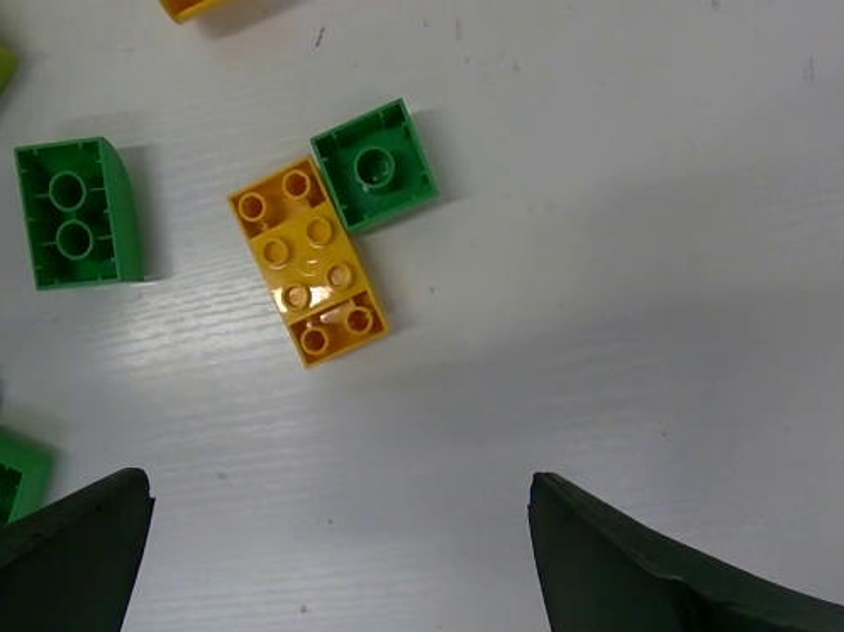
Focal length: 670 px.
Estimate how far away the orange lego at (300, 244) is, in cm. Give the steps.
Physical size ≈ 6.2 cm
Edges: (269, 179), (349, 349)
Size in the image = √((349 − 269)² + (349 − 179)²) = 188 px
Depth = focal length × physical size / size in the image = 670 × 6.2 / 188 = 22.1 cm
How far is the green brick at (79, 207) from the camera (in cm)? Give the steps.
Physical size ≈ 4.7 cm
Edges: (69, 143), (91, 284)
Size in the image = √((91 − 69)² + (284 − 143)²) = 143 px
Depth = focal length × physical size / size in the image = 670 × 4.7 / 143 = 22.0 cm
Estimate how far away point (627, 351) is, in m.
0.232
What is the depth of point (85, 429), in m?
0.258
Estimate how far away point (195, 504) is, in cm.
25.9
